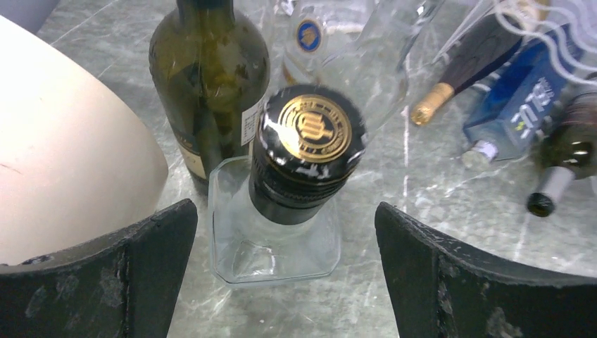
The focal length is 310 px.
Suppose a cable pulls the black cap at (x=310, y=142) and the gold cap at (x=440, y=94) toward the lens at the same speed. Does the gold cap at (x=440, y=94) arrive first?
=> no
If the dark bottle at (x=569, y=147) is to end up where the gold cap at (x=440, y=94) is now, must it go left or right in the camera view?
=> left
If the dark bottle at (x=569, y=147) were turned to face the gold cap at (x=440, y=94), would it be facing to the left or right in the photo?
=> left
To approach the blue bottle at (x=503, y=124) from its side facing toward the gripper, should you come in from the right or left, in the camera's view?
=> left
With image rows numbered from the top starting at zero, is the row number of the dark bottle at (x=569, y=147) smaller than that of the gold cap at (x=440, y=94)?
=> no
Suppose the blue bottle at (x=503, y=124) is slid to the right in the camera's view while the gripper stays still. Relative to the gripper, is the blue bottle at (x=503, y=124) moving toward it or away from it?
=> away from it
